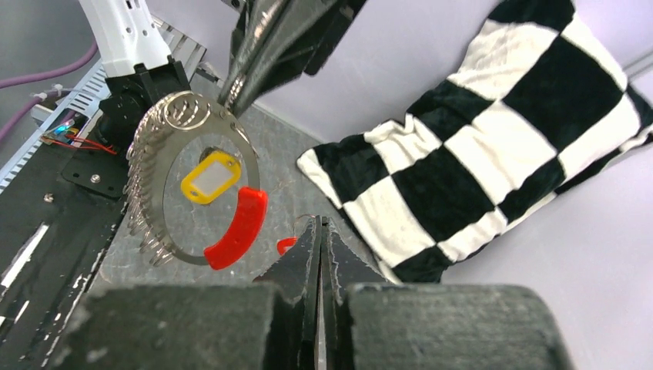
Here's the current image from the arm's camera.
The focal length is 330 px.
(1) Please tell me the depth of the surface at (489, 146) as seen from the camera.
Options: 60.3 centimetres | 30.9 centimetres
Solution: 60.3 centimetres
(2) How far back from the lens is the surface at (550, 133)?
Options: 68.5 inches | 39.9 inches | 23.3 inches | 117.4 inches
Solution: 23.3 inches
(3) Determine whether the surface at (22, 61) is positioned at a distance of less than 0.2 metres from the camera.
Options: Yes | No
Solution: No
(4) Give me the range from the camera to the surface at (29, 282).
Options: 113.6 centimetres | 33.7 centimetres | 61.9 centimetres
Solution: 33.7 centimetres
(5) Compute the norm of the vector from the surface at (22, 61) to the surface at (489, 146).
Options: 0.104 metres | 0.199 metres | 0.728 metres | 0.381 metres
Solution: 0.728 metres
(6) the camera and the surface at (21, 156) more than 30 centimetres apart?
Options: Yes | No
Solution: Yes
